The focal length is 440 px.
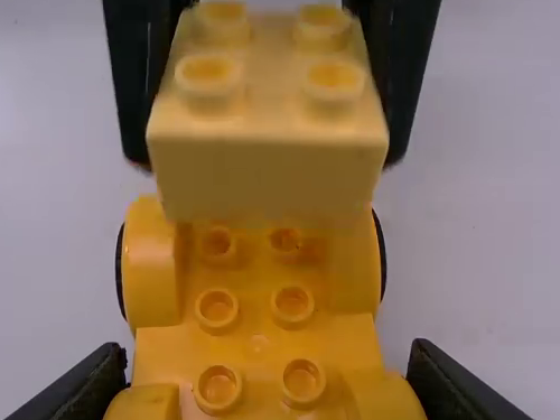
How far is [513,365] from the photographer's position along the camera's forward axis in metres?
0.107

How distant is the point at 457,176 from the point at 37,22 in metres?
0.202

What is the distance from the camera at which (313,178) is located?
0.216 ft

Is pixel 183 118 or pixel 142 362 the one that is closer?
pixel 183 118

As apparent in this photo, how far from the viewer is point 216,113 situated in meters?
0.061

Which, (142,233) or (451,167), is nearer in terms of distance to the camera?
(142,233)

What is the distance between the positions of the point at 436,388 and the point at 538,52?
16.7cm

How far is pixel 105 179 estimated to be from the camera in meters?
0.144

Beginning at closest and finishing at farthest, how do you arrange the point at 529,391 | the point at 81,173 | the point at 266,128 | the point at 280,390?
1. the point at 266,128
2. the point at 280,390
3. the point at 529,391
4. the point at 81,173

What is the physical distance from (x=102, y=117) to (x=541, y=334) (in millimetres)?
158

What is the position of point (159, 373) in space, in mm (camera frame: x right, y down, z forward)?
(-24, 32, 85)

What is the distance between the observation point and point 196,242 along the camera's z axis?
3.98 inches

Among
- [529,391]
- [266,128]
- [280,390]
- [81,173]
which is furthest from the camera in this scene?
[81,173]

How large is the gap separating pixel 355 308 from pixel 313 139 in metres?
0.047

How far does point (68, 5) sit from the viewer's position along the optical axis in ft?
0.711

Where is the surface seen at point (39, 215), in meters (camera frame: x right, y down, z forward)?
(-0.076, 0.002, 0.135)

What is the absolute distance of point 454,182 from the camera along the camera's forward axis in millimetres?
143

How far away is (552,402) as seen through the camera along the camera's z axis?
0.335 ft

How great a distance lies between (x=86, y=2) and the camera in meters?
0.217

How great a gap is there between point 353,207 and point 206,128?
2.7 centimetres

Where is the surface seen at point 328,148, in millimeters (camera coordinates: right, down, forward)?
(7, -9, 61)

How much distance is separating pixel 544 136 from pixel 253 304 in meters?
0.125

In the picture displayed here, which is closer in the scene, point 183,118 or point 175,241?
point 183,118
